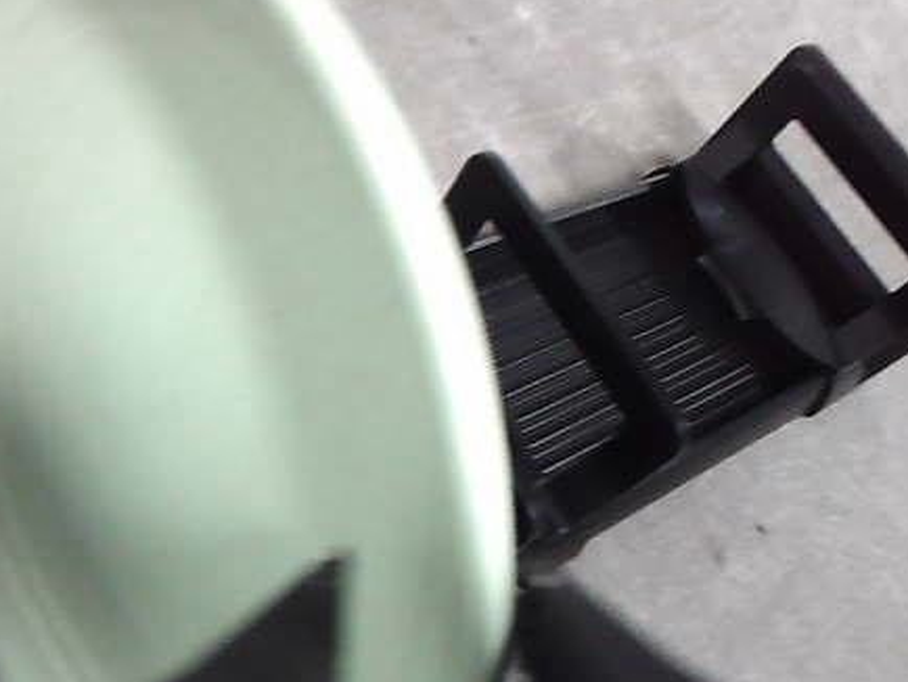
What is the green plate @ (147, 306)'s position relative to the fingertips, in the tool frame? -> Left by 5.5 centimetres, then up by 2.3 centimetres, then forward by 6.2 centimetres.
